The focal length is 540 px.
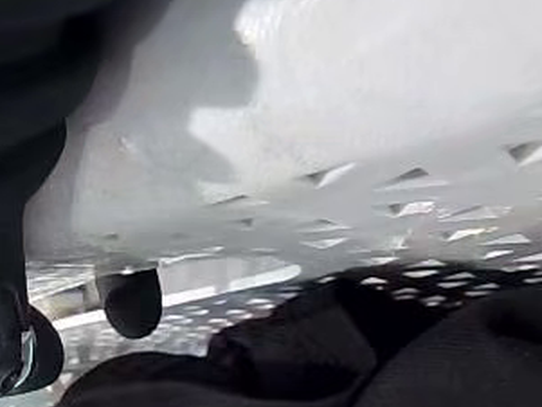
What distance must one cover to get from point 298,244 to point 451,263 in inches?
1.48

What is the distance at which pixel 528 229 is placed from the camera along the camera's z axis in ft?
0.318

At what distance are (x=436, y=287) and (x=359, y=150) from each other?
0.259 ft

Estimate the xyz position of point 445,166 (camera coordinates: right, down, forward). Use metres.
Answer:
(0.020, -0.004, 0.068)

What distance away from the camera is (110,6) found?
6.4 cm

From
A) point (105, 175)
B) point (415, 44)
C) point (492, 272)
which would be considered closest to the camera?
point (415, 44)

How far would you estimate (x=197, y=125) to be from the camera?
68mm

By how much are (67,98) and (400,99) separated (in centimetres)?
3.6

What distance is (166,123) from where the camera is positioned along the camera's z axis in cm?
6.9

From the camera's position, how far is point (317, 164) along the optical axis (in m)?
0.068

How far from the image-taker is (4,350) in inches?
3.76

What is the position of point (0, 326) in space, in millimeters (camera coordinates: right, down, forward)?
(-45, 20, 86)

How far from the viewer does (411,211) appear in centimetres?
8.4

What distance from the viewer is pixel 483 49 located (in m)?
0.054

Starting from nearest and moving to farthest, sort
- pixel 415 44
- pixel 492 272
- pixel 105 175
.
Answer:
pixel 415 44 → pixel 105 175 → pixel 492 272

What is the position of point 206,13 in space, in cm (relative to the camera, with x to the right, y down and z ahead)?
(-0.7, -1.9, 5.9)

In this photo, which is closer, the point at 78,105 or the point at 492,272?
the point at 78,105

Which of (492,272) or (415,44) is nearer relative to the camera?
(415,44)

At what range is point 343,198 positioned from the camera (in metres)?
0.077

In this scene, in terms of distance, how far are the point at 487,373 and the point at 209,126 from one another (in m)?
0.074

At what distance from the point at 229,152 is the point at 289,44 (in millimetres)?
16

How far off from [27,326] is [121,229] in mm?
38

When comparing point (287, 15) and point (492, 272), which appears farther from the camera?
point (492, 272)
